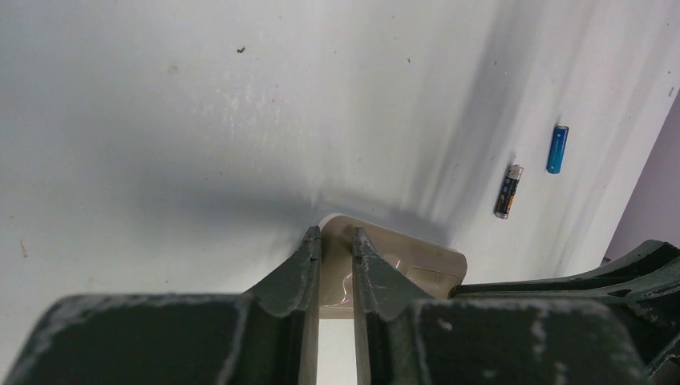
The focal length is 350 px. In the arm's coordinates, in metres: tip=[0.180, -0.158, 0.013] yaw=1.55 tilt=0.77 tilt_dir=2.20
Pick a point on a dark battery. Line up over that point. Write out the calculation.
Dark battery: at (509, 192)
Where the gripper would land: (325, 227)
Gap right in the picture ≈ 0.172 m
Gap up in the picture ≈ -0.031 m (as if seen from straight overhead; perspective puts the point's pixel above the landing spot)
Picture right, in the arm's axes = (cos(yaw), sin(yaw)) = (cos(1.55), sin(1.55)) = (0.021, 1.000)
Picture up, in the arm's axes = (-sin(yaw), cos(yaw)) = (-1.000, 0.021)
Move = gap right · picture right + gap up · picture up = 0.172 · (0.021, 1.000) + (-0.031) · (-1.000, 0.021) = (0.035, 0.171) m
Target = tip + move = (0.180, -0.158) + (0.035, 0.171) = (0.215, 0.013) m
Distance to move = √(0.035² + 0.171²) = 0.175 m
Lined up to begin with (within 0.02 m)? 0.175 ≥ 0.02, so no
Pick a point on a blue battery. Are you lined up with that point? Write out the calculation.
Blue battery: at (557, 149)
Where the gripper would land: (325, 227)
Gap right in the picture ≈ 0.248 m
Gap up in the picture ≈ -0.013 m (as if seen from straight overhead; perspective puts the point's pixel above the landing spot)
Picture right, in the arm's axes = (cos(yaw), sin(yaw)) = (cos(1.55), sin(1.55)) = (0.021, 1.000)
Picture up, in the arm's axes = (-sin(yaw), cos(yaw)) = (-1.000, 0.021)
Move = gap right · picture right + gap up · picture up = 0.248 · (0.021, 1.000) + (-0.013) · (-1.000, 0.021) = (0.018, 0.248) m
Target = tip + move = (0.180, -0.158) + (0.018, 0.248) = (0.198, 0.090) m
Distance to move = √(0.018² + 0.248²) = 0.249 m
Lined up (within 0.02 m)? 0.249 ≥ 0.02, so no
